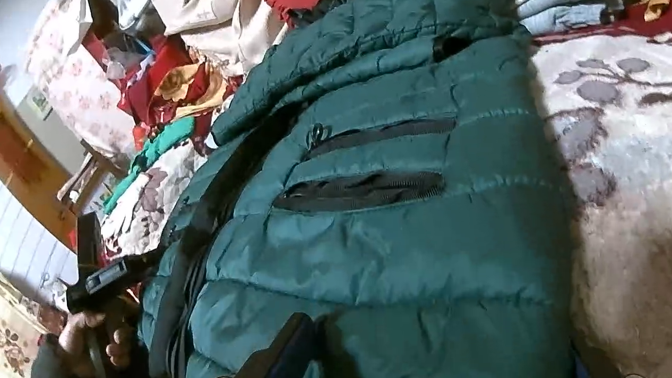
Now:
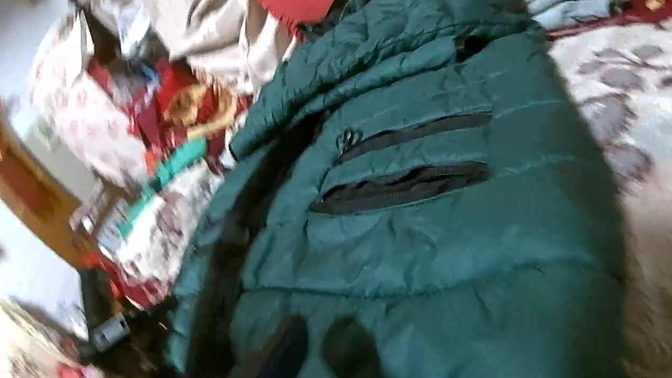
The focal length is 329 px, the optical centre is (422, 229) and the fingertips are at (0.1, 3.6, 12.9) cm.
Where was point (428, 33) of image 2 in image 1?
[409, 31]
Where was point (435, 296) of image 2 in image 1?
[378, 311]
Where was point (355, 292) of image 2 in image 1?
[304, 295]
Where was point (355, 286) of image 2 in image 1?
[304, 288]
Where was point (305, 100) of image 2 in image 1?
[285, 90]
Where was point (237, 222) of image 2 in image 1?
[209, 209]
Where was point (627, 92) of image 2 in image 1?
[603, 107]
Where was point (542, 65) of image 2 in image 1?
[515, 73]
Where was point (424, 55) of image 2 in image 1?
[401, 54]
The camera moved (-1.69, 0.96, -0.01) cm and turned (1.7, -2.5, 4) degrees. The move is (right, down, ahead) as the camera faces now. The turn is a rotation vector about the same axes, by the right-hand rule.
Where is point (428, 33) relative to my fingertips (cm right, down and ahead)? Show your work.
Match in image 1: (409, 31)
Lens distortion: too large to triangulate
Depth ≈ 23.9 cm
Right of the camera ≈ 0.5 cm
Down from the camera ≈ -16.4 cm
Offset = (right, down, depth) − fingertips = (0.5, -16.4, 23.9) − (0.1, 3.6, 12.9) = (0.4, -20.0, 11.0) cm
Between the fingers? no
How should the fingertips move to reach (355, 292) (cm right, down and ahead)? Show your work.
Match in image 1: (304, 295)
Lens distortion: too large to triangulate
Depth ≈ 14.0 cm
Right of the camera = (x − centre x) × depth / focal length = (355 − 422) × 14.0 / 329 = -2.9 cm
Down from the camera = (y − centre y) × depth / focal length = (292 − 229) × 14.0 / 329 = 2.7 cm
Offset = (right, down, depth) − fingertips = (-2.9, 2.7, 14.0) − (0.1, 3.6, 12.9) = (-3.0, -0.9, 1.1) cm
Between the fingers? maybe
